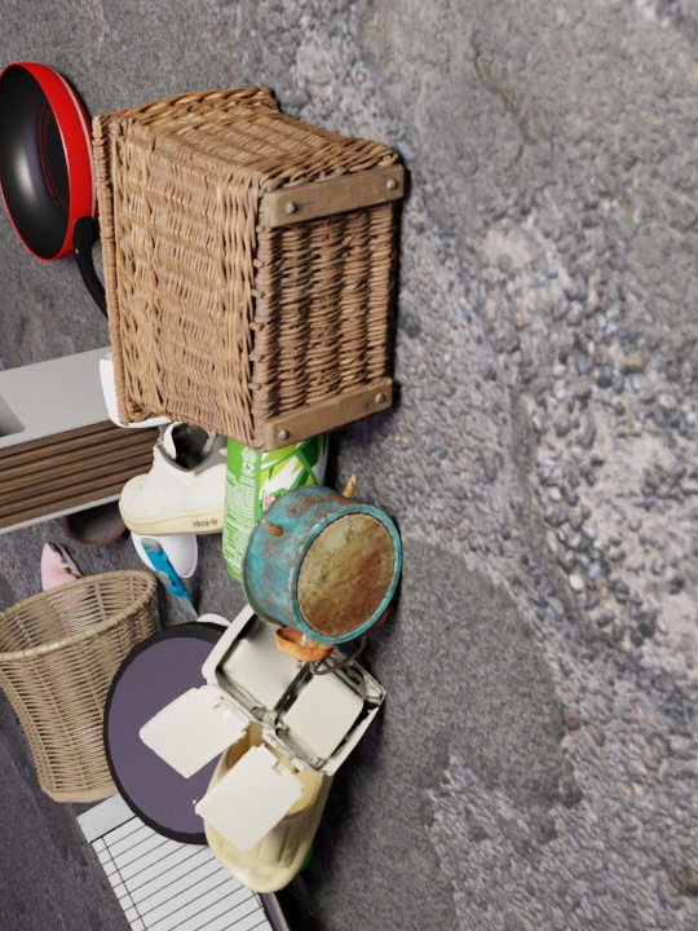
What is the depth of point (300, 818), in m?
1.042
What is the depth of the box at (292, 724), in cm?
99.8
